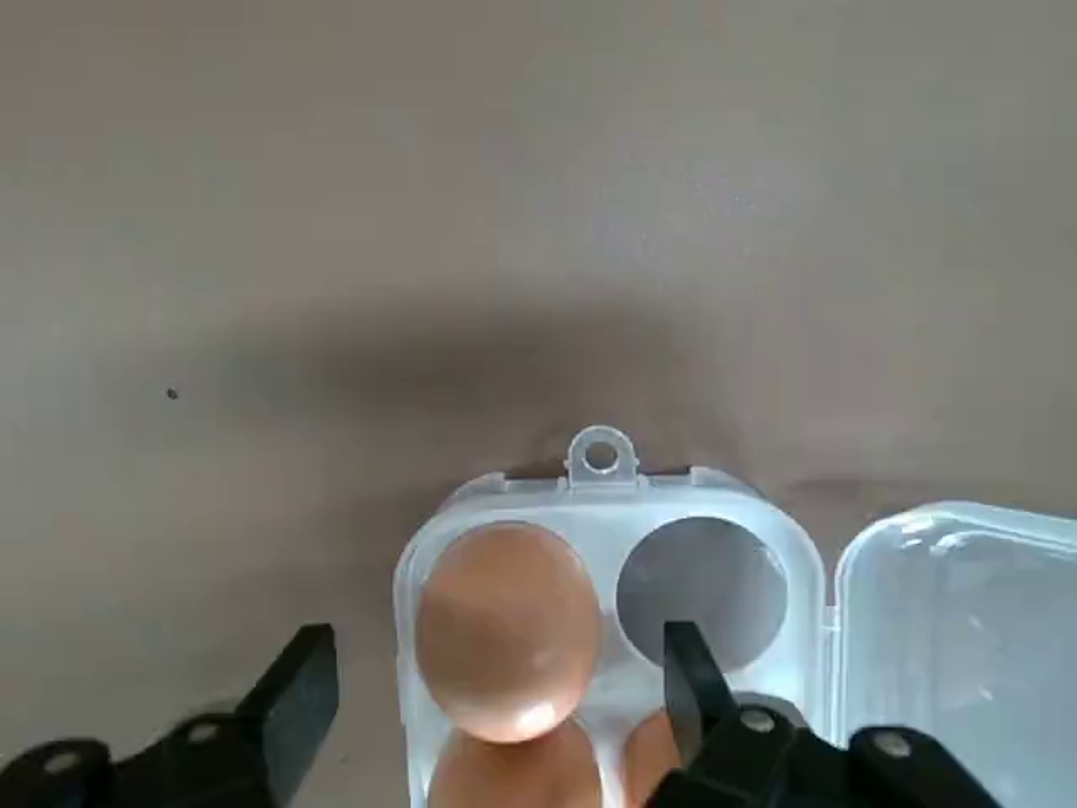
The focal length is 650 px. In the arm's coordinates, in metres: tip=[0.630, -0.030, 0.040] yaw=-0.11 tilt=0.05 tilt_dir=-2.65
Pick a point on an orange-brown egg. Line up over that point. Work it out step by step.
Orange-brown egg: pixel (652, 753)
Going straight down, the gripper lands at: (504, 635)
Offset right in the picture ≈ 0.035 m
Offset up in the picture ≈ -0.027 m
Picture right, in the arm's axes = (cos(yaw), sin(yaw)) = (cos(-0.11), sin(-0.11)) = (0.994, -0.110)
Picture up, in the arm's axes = (-sin(yaw), cos(yaw)) = (0.110, 0.994)
Move = offset right × picture right + offset up × picture up = 0.035 × (0.994, -0.110) + (-0.027) × (0.110, 0.994) = (0.032, -0.031) m
New position = tip + move = (0.630, -0.030) + (0.032, -0.031) = (0.662, -0.061) m
Length of the move = √(0.032² + (-0.031)²) = 0.045 m
Lined up before moving (within 0.02 m)? 0.045 ≥ 0.02, so no
